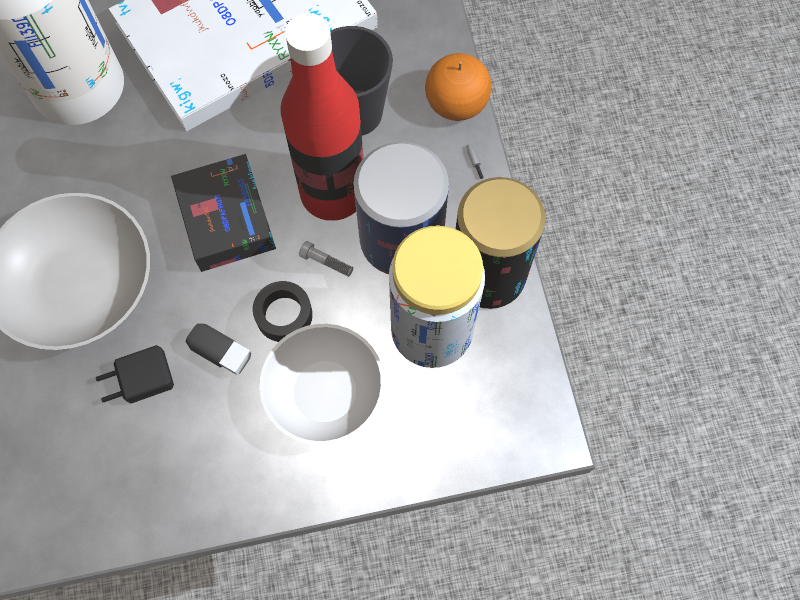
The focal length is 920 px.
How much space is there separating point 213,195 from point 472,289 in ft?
0.905

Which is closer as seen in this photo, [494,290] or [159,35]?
[494,290]

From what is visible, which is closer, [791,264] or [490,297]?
[490,297]

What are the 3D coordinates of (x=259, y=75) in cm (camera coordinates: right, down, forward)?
(-12.9, -20.7, 84.7)

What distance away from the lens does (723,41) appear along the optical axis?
1615 millimetres

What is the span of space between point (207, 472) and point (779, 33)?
1350 millimetres

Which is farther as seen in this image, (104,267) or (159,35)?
(159,35)

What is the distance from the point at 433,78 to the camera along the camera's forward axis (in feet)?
2.678

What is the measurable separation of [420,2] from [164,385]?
0.445 meters

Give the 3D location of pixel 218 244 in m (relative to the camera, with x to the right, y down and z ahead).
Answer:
(-0.154, -0.047, 0.781)

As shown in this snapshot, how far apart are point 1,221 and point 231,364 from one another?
25.8 centimetres

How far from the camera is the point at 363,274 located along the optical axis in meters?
0.801

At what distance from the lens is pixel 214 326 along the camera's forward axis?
78.5 cm

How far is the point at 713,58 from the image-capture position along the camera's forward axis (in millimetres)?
1603

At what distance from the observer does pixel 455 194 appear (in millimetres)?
828

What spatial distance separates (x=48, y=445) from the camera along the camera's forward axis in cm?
75.0

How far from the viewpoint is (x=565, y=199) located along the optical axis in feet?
4.952
